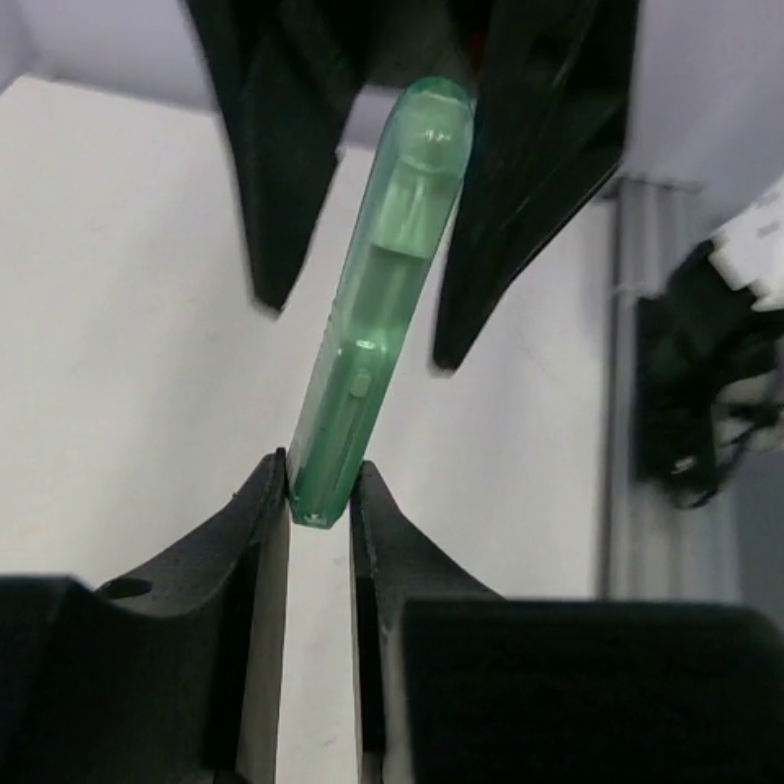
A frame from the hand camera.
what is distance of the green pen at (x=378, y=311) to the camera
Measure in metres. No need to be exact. 0.10 metres
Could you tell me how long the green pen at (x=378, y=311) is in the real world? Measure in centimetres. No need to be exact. 8 centimetres
